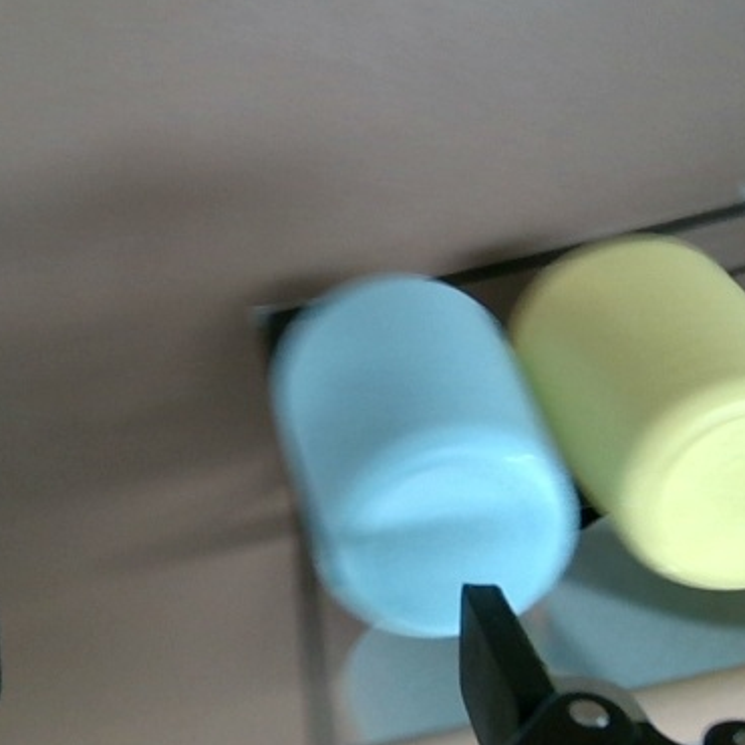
[request] How far are the tips of the gripper jaws from the yellow cup at pixel (725, 460), in cm? Reply in plain English.
[reply] Straight-line range from the fingertips to the yellow cup at pixel (725, 460): 11.5 cm.
[request] Determine whether the gripper is lined up with the light blue cup at pixel (429, 478) to a tolerance of 3 cm. True or false?
[reply] False
